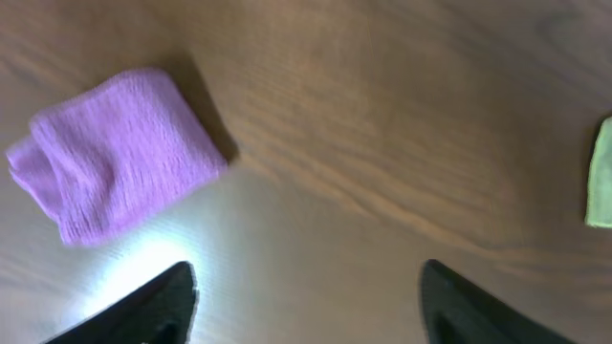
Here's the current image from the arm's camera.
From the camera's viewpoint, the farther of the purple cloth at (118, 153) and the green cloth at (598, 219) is the green cloth.
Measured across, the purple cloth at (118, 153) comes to 150 millimetres.
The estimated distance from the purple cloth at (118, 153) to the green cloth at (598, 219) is 486 millimetres.
